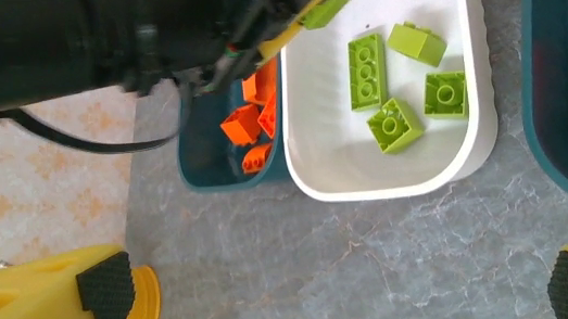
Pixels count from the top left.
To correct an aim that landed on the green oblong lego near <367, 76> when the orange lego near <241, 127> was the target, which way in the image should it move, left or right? Left
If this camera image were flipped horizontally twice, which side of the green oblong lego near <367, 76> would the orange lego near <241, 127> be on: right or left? Left
